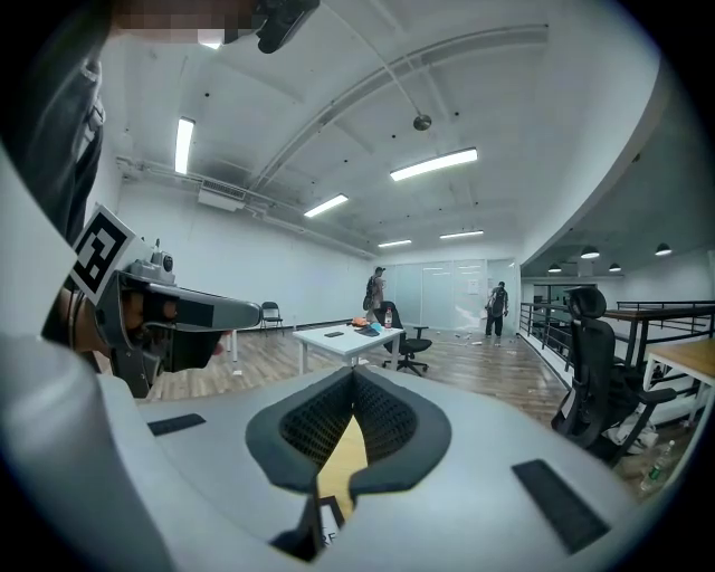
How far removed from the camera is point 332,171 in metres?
3.247

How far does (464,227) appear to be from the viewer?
5.033 meters

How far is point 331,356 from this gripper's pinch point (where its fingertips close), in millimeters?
2975

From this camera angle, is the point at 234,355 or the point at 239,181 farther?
the point at 239,181

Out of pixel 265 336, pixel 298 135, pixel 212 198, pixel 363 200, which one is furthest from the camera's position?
pixel 363 200

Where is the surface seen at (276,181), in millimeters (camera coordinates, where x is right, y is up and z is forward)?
(-1875, 2470, 3459)

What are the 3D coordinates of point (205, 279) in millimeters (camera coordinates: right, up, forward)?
(-3302, 105, 2997)

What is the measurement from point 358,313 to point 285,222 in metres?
4.262

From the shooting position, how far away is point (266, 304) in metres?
3.994

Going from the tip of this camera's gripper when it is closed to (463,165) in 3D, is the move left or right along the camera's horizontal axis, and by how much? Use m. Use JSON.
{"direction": "right", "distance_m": 2.174}

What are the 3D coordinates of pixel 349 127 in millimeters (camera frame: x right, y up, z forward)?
(-91, 2498, 2112)

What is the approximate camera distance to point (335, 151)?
2.660 meters

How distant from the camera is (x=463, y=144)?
2107 mm

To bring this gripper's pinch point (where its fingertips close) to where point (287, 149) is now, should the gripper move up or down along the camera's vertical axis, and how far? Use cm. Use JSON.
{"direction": "up", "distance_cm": 234.9}

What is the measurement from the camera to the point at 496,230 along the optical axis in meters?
4.386

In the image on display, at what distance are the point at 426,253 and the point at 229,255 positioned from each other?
20.242 ft

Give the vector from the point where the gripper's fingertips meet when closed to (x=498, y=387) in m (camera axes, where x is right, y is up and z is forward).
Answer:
(1.821, -1.241, 1.436)

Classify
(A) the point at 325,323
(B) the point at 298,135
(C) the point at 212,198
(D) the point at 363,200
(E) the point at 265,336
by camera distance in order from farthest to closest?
(A) the point at 325,323
(D) the point at 363,200
(E) the point at 265,336
(C) the point at 212,198
(B) the point at 298,135

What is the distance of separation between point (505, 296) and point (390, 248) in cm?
452.1

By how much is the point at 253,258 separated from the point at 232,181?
6.279 ft

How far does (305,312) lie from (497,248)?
21.027 ft

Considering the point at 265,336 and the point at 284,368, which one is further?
the point at 265,336

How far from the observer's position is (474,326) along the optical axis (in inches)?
182.42

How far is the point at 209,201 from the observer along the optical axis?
2.716 metres

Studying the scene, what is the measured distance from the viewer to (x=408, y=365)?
2205mm

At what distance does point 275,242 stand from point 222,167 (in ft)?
7.449
